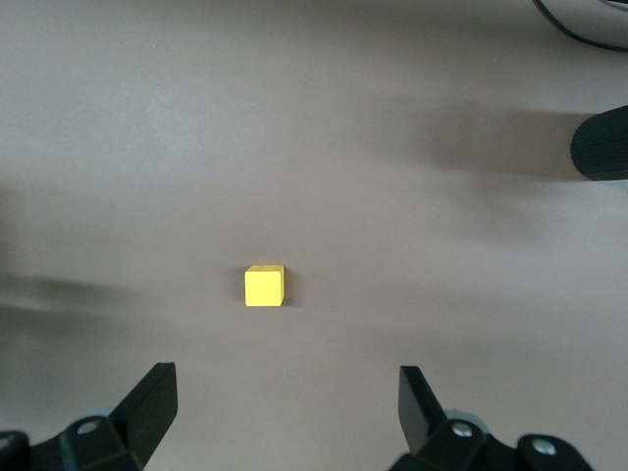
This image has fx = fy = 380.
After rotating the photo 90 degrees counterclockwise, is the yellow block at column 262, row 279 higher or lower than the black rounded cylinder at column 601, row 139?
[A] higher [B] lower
[B] lower

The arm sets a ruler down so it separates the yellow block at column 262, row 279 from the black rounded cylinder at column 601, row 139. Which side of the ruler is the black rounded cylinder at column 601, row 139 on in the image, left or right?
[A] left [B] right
[B] right

